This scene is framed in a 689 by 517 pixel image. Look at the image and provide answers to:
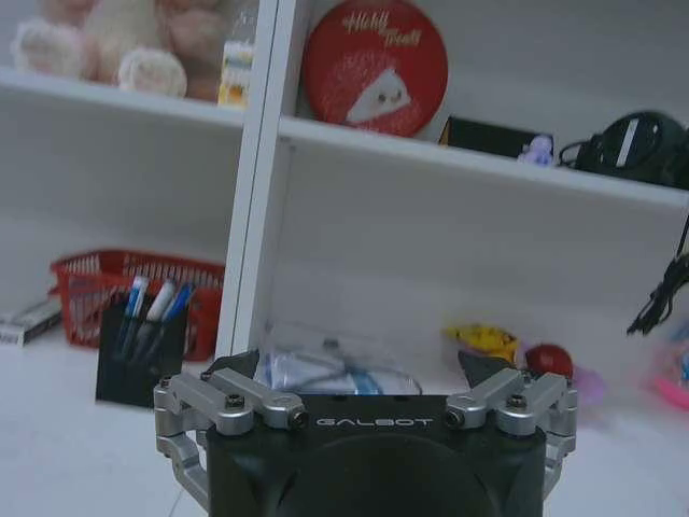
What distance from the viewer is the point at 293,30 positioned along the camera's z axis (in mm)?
473

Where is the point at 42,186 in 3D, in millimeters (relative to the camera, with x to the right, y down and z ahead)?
(-500, -127, 702)

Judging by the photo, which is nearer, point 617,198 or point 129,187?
point 617,198

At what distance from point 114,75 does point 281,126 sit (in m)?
0.261

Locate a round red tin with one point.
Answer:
[373,67]

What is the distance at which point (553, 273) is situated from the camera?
0.766 m

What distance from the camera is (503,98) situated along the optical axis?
70.7cm

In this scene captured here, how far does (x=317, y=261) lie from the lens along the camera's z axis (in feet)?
2.451

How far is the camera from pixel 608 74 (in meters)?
0.706

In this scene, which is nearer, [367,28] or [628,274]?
[367,28]

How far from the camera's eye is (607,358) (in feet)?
2.629

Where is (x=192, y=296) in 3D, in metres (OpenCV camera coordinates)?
(-0.196, 0.046, 0.560)

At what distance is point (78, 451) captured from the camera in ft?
1.277

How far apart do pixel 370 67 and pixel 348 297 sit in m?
0.381

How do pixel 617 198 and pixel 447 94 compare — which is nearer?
pixel 617 198

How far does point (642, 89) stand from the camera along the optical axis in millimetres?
713

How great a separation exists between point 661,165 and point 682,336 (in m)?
0.458

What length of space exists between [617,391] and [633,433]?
17.4cm
